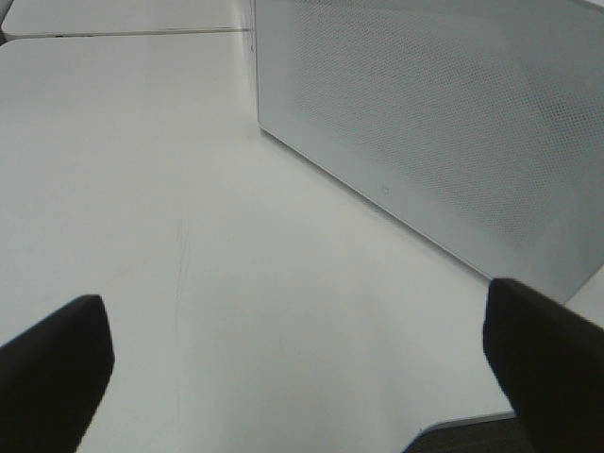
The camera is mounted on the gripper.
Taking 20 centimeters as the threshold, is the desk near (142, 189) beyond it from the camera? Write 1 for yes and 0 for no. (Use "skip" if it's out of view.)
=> 1
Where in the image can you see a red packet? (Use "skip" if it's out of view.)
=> skip
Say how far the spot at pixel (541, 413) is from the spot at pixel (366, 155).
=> ~33.7 centimeters
